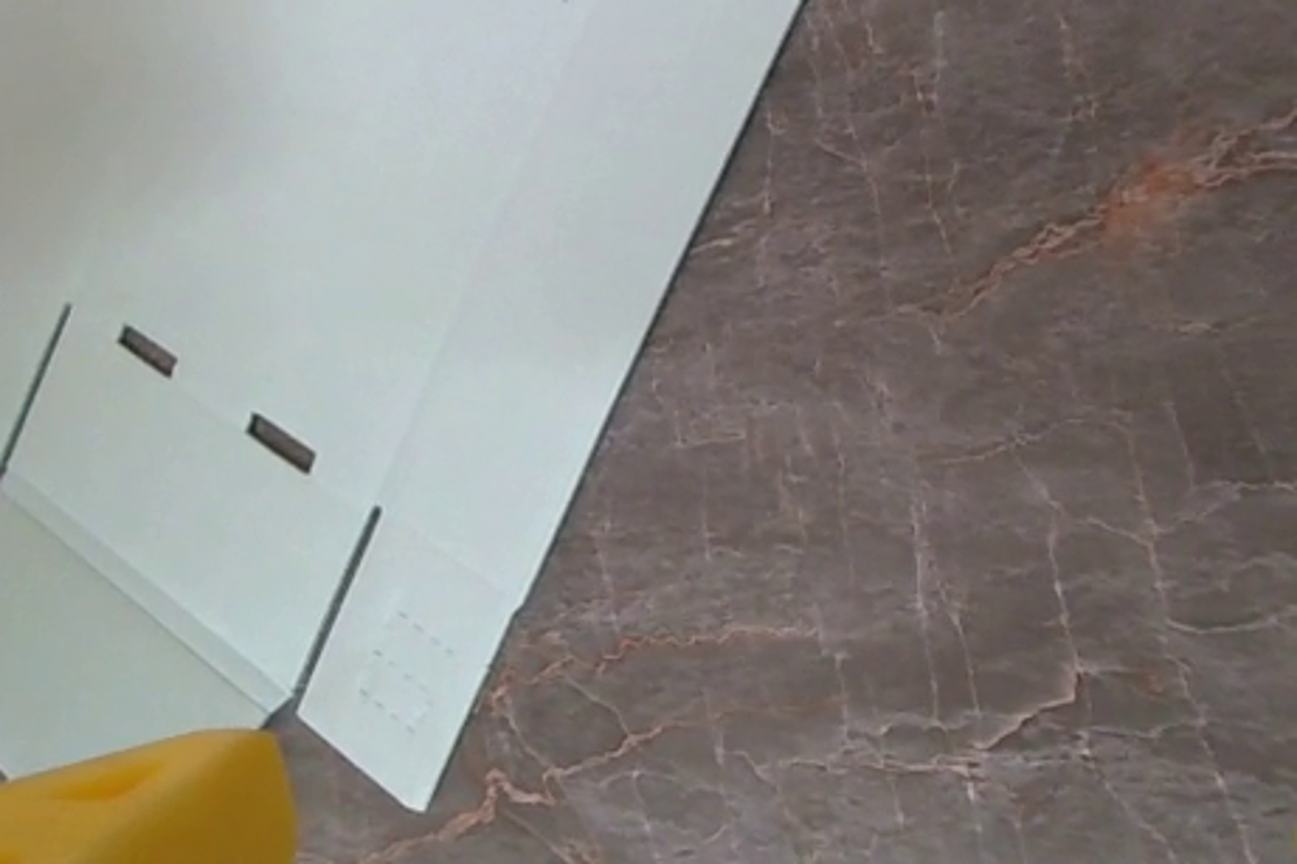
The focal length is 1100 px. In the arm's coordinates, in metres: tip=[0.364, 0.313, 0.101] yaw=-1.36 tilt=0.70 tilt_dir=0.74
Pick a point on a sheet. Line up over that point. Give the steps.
Sheet: at (358, 181)
Where the gripper would land: (1004, 664)
Offset right in the image ≈ -0.129 m
Offset up in the image ≈ 0.091 m
Image right, in the arm's axes = (cos(yaw), sin(yaw)) = (cos(-1.36), sin(-1.36)) = (0.209, -0.978)
Image up, in the arm's axes = (-sin(yaw), cos(yaw)) = (0.978, 0.209)
Move = offset right · image right + offset up · image up = -0.129 · (0.209, -0.978) + 0.091 · (0.978, 0.209) = (0.062, 0.145) m
Target = tip + move = (0.364, 0.313) + (0.062, 0.145) = (0.426, 0.458) m
Distance to move = √(0.062² + 0.145²) = 0.158 m
Lined up already (within 0.02 m)? 0.158 ≥ 0.02, so no
